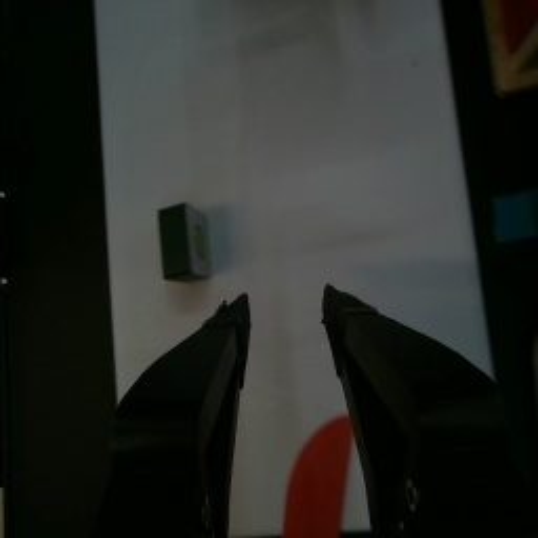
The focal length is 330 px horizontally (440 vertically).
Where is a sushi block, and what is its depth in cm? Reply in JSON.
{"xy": [185, 238], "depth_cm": 21.5}
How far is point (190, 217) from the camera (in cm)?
21.9
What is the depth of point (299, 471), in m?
0.228
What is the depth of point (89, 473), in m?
0.256
